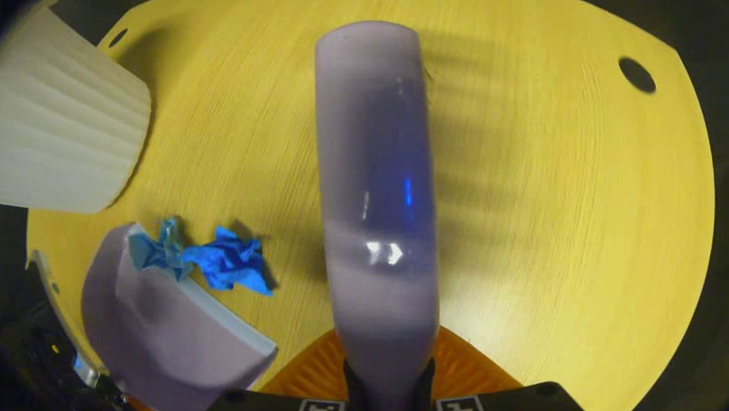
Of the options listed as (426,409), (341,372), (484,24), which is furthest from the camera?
(484,24)

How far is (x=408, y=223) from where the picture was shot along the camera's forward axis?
0.09 metres

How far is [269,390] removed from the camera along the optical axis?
0.08 meters

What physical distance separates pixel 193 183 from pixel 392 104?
209 mm

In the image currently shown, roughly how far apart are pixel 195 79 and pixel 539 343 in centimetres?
40.0

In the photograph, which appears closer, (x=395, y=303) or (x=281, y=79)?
(x=395, y=303)

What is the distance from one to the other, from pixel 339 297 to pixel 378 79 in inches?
3.26

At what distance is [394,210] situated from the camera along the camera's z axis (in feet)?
0.29

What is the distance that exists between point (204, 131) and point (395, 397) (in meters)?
0.26

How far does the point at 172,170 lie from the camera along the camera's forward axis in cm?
22.6

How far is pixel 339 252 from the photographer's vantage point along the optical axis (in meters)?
0.09

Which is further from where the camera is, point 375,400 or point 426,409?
point 375,400

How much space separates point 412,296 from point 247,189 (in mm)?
167

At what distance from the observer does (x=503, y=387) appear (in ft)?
0.24

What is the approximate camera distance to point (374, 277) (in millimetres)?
89

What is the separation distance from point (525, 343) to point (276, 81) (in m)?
0.30

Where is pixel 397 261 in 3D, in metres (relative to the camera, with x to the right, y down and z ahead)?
(0.010, 0.020, 0.088)

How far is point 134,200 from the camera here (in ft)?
0.78

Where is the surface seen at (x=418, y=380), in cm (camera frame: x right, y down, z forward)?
(2.0, 7.6, 9.1)

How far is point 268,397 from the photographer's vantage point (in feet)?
0.22

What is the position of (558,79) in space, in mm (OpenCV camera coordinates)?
(152, -114, 170)

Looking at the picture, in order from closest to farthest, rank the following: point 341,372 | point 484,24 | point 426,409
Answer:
point 426,409, point 341,372, point 484,24

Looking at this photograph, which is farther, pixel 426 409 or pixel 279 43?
pixel 279 43
